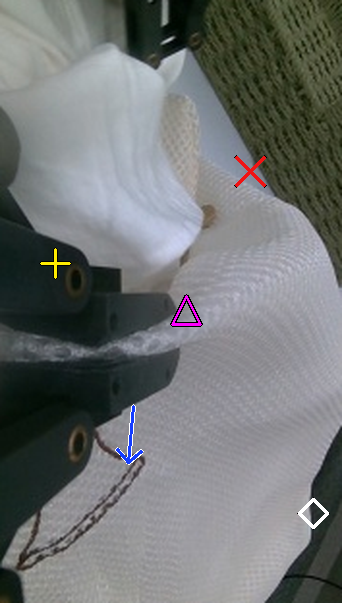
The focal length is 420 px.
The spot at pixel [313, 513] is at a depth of 135.0 cm.
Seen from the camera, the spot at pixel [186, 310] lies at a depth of 11.2 cm.
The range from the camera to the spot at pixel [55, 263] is 6.5 cm.
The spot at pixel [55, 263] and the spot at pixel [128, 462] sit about 14.1 cm from each other.
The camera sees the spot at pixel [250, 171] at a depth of 34.5 cm.
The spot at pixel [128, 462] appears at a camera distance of 18.3 cm.
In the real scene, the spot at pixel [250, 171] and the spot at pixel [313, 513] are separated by 133.7 cm, point to point.
